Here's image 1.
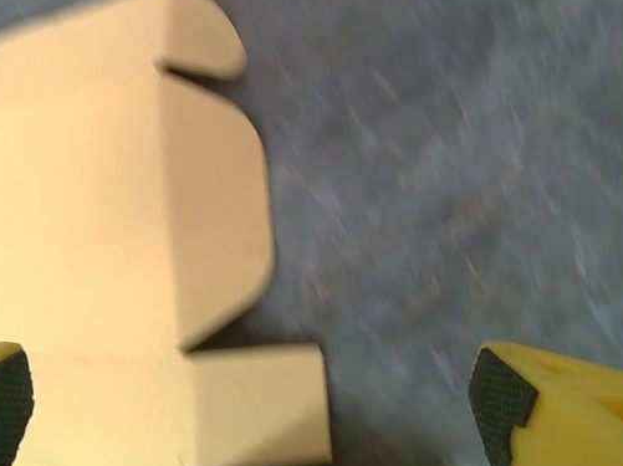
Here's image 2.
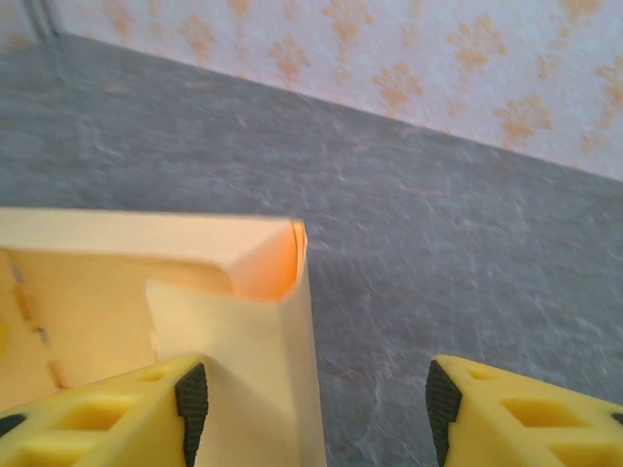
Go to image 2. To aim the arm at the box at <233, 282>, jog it 2.0 cm left and 2.0 cm up.
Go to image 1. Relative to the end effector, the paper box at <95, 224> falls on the left.
